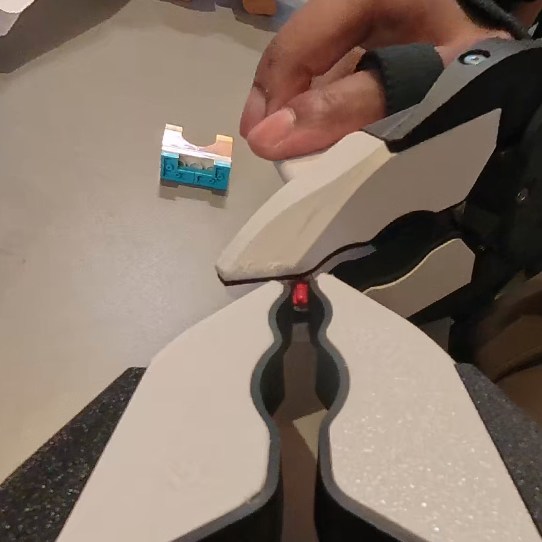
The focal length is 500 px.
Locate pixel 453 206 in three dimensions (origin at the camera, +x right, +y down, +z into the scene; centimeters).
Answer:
(5.8, -1.9, 15.8)

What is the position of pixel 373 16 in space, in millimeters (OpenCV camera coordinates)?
(34, -80, 168)

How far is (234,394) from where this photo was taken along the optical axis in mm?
88

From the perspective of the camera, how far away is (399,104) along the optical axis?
15.8cm

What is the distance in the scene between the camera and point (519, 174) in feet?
0.529

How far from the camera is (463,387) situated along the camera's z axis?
8.7cm

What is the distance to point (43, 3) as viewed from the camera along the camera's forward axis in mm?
334

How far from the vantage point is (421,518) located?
0.209 feet

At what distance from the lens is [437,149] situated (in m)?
0.142

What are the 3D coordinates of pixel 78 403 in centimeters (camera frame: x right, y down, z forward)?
(-6.4, 4.6, 17.0)

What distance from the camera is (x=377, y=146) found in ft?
0.443

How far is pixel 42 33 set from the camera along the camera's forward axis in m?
0.311
